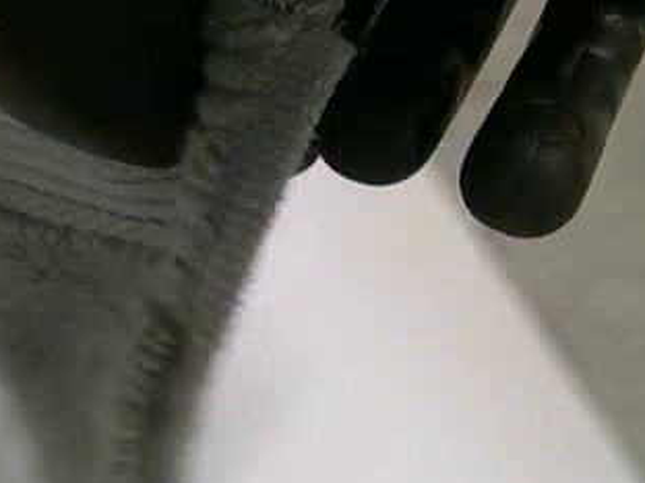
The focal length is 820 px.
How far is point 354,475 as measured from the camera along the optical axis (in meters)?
0.421

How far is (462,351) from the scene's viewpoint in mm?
568

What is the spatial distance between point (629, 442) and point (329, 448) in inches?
14.16

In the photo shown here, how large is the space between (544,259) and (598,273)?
43mm

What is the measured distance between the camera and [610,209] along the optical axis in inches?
25.56

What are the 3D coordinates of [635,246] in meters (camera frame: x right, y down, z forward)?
(0.241, 0.004, 0.645)

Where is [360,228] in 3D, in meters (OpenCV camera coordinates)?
(0.025, -0.009, 0.556)

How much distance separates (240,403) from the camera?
0.392m

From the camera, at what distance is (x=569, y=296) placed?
67.6cm

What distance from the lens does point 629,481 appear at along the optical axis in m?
0.654

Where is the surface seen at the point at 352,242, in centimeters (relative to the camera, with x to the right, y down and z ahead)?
(1.9, 0.1, 54.0)

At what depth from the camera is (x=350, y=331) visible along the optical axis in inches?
19.13

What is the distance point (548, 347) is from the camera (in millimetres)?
676

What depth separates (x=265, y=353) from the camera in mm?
424
